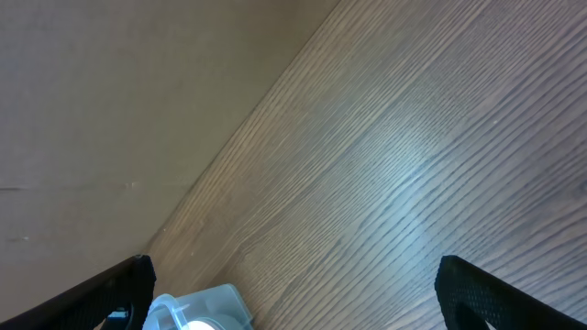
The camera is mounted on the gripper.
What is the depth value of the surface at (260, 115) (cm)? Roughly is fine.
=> 50 cm
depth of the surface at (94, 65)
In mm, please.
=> 296 mm
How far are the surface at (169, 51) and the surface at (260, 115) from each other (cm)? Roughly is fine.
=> 19 cm
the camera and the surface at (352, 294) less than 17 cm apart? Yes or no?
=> No
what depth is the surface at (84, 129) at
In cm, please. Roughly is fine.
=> 34 cm
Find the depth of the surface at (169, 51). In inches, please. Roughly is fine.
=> 13 in
